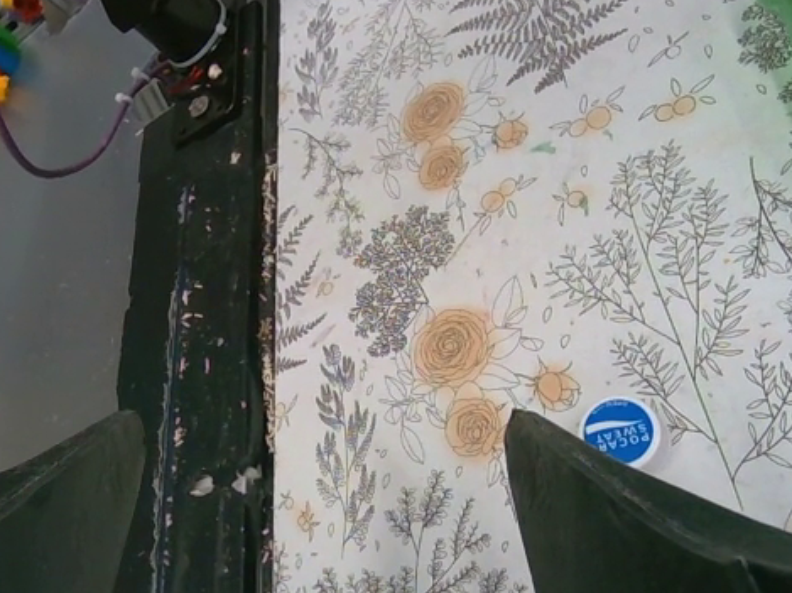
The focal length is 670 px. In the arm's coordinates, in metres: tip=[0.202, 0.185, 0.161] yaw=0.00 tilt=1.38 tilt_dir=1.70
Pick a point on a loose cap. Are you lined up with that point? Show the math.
Loose cap: at (618, 433)
Where the gripper would land if lowered straight down: (544, 535)
Offset right in the image ~ 0.037 m
Offset up in the image ~ 0.030 m
Image right, in the arm's axes = (cos(yaw), sin(yaw)) = (cos(0.00), sin(0.00)) = (1.000, 0.000)
Image up, in the arm's axes = (-sin(yaw), cos(yaw)) = (0.000, 1.000)
Move = offset right * image right + offset up * image up = 0.037 * (1.000, 0.000) + 0.030 * (0.000, 1.000) = (0.037, 0.030) m
New position = tip + move = (0.202, 0.185) + (0.037, 0.030) = (0.239, 0.215) m
Length of the move = sqrt(0.037**2 + 0.030**2) = 0.048 m
Lined up (within 0.02 m)? 0.048 >= 0.02, so no
